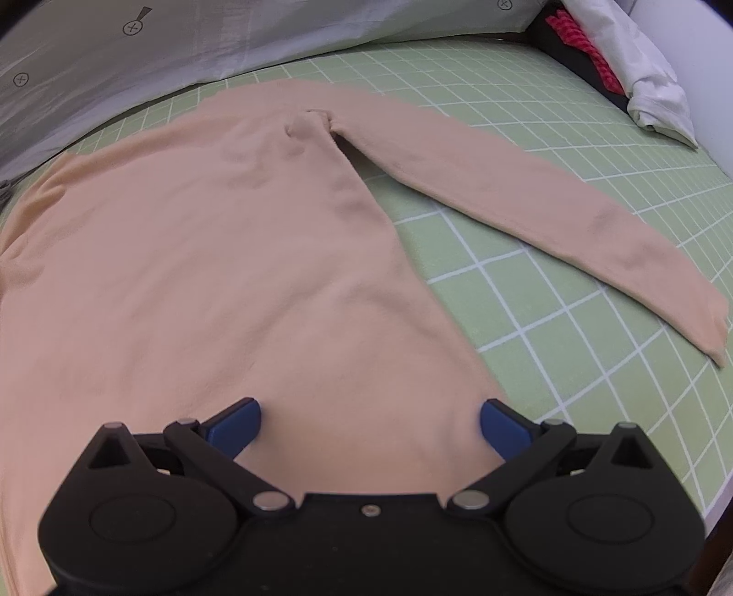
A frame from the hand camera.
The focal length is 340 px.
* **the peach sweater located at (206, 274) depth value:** 18.7 cm.
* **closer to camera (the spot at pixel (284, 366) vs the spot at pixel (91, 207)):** The spot at pixel (284, 366).
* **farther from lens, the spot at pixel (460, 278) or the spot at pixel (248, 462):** The spot at pixel (460, 278).
